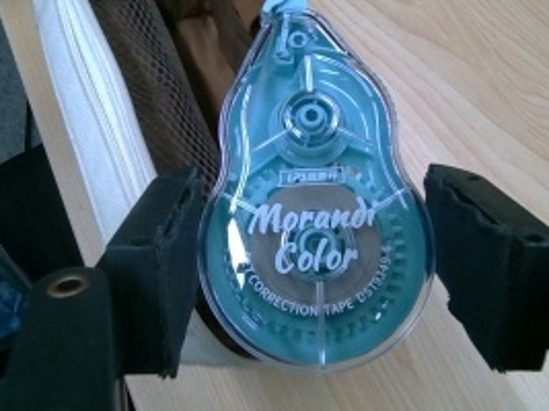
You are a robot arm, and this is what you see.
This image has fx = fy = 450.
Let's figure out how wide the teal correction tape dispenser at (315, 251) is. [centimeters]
3.8 centimeters.
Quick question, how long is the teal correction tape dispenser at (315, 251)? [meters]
0.062 meters.
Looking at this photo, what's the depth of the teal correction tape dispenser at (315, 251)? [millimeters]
84 millimeters.
